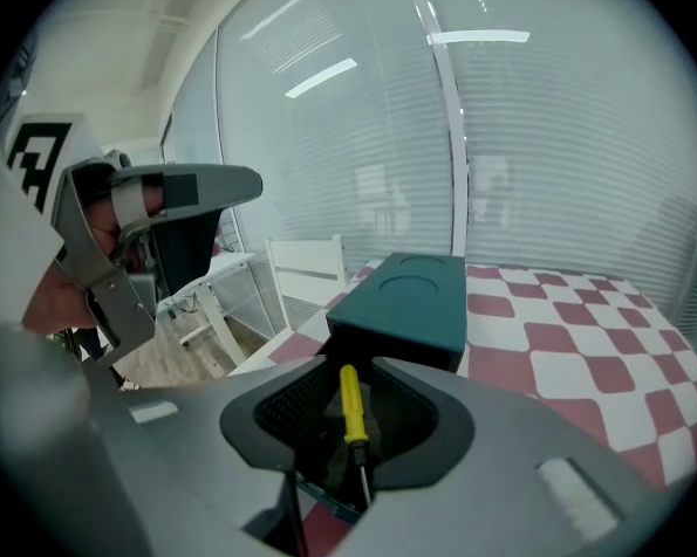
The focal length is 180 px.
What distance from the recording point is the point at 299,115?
458 mm

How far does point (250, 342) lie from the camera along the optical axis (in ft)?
4.723

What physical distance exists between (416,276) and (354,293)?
99mm

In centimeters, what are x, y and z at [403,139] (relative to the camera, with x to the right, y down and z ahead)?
(14.0, -35.9, 37.1)

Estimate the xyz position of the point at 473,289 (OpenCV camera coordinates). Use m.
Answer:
(0.246, 0.023, 0.302)

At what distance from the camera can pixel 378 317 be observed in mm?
187

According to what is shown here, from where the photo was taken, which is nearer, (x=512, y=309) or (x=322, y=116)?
(x=512, y=309)

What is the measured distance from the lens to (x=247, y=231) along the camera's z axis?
2.901 feet

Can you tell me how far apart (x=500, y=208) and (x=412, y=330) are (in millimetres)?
417

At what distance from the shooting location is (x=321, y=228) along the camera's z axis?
0.630 meters

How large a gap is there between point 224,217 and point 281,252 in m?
0.698

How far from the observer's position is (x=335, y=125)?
1.409 feet

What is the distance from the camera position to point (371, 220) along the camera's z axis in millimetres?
521

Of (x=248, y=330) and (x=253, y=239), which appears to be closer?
(x=253, y=239)

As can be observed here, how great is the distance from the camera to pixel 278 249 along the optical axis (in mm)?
636

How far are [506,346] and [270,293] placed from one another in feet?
3.633

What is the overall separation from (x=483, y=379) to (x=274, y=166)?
0.848m

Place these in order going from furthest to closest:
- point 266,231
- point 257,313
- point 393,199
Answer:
point 257,313 → point 266,231 → point 393,199

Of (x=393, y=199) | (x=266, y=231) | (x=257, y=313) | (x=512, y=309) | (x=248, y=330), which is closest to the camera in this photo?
(x=512, y=309)

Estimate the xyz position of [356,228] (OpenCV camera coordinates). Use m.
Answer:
(0.026, -0.162, 0.560)

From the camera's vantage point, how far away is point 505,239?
1.158ft

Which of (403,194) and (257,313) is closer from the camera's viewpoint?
(403,194)

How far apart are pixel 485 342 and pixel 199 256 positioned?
0.337m
